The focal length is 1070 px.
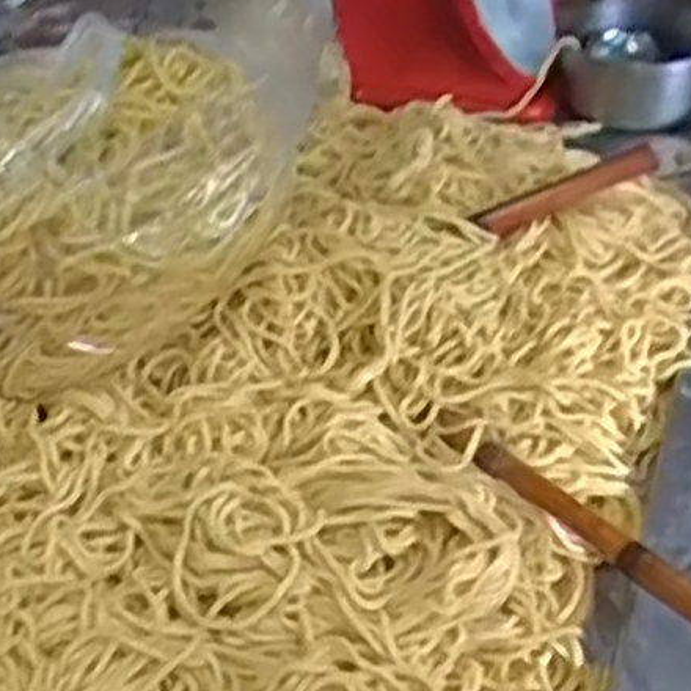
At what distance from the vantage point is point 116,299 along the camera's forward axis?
69.7cm

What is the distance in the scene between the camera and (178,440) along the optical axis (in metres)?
0.697

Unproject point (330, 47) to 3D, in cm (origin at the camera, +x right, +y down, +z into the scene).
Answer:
(-1.7, -32.9, 119.9)

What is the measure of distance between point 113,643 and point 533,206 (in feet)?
1.590

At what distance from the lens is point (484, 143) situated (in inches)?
38.83

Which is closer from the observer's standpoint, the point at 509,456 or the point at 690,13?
the point at 509,456

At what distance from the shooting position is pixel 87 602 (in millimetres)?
603

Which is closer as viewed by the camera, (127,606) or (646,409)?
(127,606)

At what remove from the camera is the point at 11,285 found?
2.194 ft

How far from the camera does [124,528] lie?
0.654 metres

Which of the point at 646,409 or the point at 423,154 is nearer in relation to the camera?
the point at 646,409

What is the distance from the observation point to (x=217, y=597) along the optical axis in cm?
61.9

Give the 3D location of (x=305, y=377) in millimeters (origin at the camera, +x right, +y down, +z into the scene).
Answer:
(-29, 23, 765)

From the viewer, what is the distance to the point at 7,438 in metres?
0.697

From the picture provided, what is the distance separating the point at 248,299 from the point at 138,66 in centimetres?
17.9

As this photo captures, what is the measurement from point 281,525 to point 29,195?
0.815 ft

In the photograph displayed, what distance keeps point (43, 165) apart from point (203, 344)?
16.8 centimetres

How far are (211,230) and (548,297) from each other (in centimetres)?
27.0

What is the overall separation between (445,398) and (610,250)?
0.221 metres

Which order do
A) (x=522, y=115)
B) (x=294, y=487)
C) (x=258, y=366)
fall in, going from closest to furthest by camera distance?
(x=294, y=487), (x=258, y=366), (x=522, y=115)

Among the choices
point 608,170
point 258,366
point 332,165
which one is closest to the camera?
point 258,366

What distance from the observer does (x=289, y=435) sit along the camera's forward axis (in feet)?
2.327

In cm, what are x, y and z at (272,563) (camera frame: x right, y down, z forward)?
(-4.3, 12.7, 62.2)
